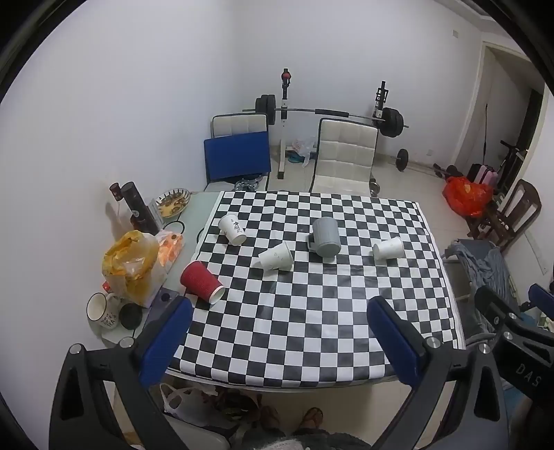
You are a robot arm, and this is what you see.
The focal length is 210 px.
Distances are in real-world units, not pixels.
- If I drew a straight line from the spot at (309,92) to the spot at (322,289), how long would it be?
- 85.5 inches
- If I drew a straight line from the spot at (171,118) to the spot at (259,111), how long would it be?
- 46.9 inches
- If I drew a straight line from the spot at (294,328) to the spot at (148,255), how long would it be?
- 16.2 inches
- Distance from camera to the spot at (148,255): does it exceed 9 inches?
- yes
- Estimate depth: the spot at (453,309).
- 20.2 inches
